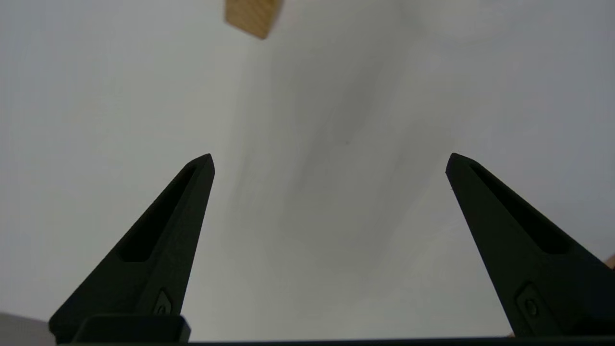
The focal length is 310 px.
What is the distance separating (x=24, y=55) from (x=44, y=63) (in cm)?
1.1

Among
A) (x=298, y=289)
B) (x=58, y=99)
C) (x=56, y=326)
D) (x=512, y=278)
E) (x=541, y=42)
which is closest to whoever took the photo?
(x=56, y=326)

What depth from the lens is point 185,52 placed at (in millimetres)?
187

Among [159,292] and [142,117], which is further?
[142,117]

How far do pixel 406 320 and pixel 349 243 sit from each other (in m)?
0.127

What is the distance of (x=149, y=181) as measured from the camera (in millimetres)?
241

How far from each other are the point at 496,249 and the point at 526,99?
0.145m

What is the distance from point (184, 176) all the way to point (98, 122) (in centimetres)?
15.8

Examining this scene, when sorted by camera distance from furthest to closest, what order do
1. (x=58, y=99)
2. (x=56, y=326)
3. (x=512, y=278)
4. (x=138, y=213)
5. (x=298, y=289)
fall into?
1. (x=298, y=289)
2. (x=138, y=213)
3. (x=58, y=99)
4. (x=512, y=278)
5. (x=56, y=326)

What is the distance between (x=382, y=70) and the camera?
0.188m

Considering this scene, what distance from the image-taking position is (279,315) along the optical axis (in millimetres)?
328

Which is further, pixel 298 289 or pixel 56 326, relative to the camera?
pixel 298 289

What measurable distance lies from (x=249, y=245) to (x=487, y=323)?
26.0cm

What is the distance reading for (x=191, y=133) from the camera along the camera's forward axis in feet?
0.713

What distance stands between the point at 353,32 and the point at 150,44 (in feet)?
0.398

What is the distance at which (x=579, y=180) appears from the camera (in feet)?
0.730

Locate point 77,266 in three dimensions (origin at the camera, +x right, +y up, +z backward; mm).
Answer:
(-230, -88, -302)

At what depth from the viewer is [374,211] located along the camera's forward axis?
247 millimetres

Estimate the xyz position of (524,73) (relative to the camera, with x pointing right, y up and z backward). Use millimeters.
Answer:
(128, 62, -185)

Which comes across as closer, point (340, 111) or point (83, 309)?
point (83, 309)

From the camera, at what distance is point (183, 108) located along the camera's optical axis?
0.679 feet

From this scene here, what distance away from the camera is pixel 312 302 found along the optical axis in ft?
1.028

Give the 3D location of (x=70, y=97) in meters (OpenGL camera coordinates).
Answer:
(-0.163, 0.054, -0.207)
